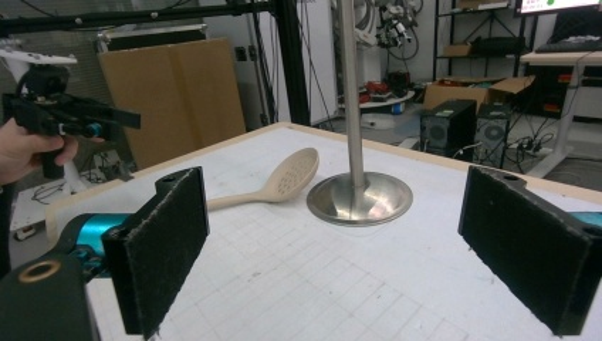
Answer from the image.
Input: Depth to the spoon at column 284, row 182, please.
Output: The spoon at column 284, row 182 sits about 46.8 centimeters away.
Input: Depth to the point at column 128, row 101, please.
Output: The point at column 128, row 101 sits about 191.6 centimeters away.
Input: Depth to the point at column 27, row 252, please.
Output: The point at column 27, row 252 sits about 163.1 centimeters away.
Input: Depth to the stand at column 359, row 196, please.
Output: The stand at column 359, row 196 sits about 42.1 centimeters away.
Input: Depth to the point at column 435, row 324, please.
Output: The point at column 435, row 324 sits about 24.5 centimeters away.
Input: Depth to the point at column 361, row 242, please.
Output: The point at column 361, row 242 sits about 35.0 centimeters away.
